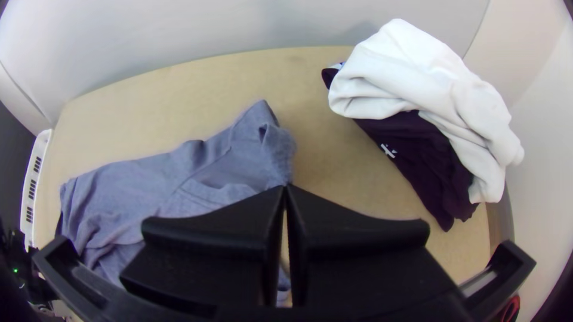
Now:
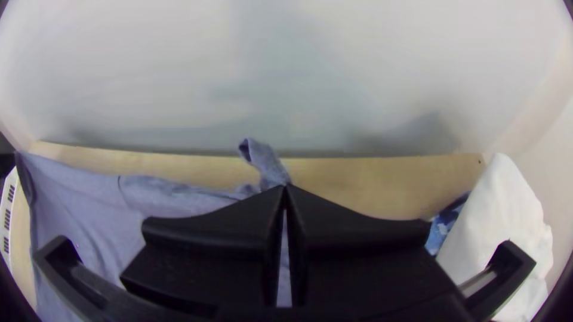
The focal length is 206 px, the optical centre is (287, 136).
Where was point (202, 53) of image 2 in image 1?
out of view
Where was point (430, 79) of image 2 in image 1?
out of view
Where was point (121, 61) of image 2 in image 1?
[164, 8]
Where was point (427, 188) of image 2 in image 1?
hidden
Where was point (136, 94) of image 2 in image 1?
[171, 28]
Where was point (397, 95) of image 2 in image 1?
[330, 9]
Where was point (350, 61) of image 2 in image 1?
out of view
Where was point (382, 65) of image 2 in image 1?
out of view
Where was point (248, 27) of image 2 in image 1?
out of view
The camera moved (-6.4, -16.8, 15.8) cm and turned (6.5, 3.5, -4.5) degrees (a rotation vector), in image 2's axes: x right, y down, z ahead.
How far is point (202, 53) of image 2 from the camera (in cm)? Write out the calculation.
Same point in image 1: out of view, so can't triangulate
Estimated depth ≈ 19.0 cm
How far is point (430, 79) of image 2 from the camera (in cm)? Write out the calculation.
Same point in image 1: out of view, so can't triangulate
Estimated depth ≈ 22.8 cm
